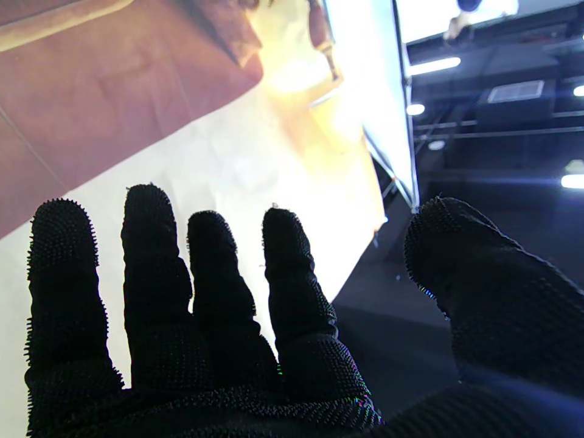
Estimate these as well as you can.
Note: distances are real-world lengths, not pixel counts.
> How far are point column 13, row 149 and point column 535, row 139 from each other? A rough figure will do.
About 14 ft apart.
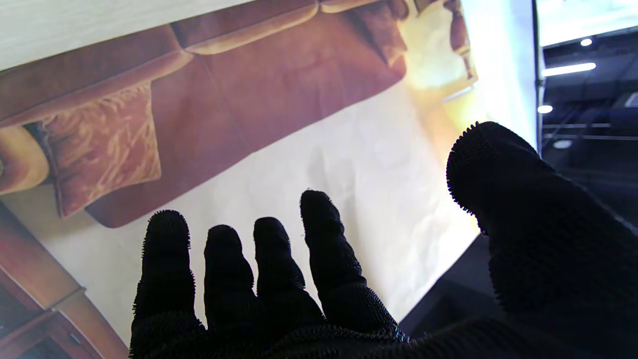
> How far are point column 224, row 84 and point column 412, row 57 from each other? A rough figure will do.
About 2 ft apart.
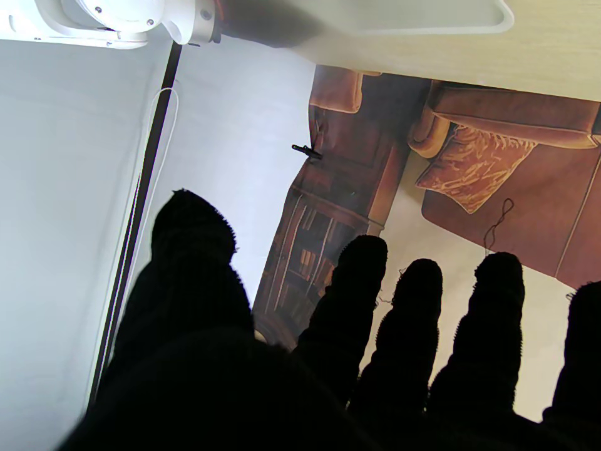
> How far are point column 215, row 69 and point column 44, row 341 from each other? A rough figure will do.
About 3 ft apart.
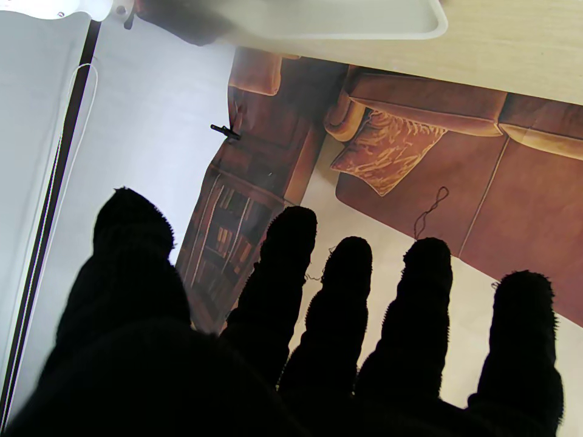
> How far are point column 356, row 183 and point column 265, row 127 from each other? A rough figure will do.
About 1 ft apart.
